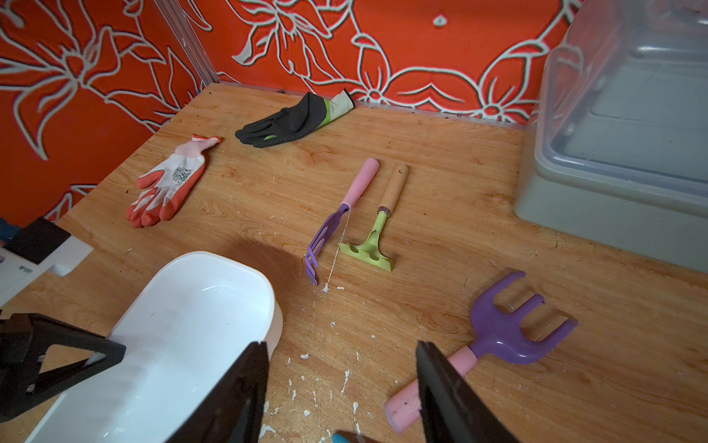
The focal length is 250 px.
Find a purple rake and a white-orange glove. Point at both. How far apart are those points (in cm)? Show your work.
Purple rake: pixel (509, 330), depth: about 25.7 cm
White-orange glove: pixel (168, 184), depth: about 46.9 cm
Difference across the image: about 53.3 cm
Depth difference = 46.9 - 25.7 = 21.2 cm
Straight-line distance = sqrt(difference across the image^2 + depth difference^2) = sqrt(53.3^2 + 21.2^2) = 57.4 cm
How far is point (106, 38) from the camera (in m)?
0.507
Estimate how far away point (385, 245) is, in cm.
35.2
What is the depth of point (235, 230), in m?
0.405
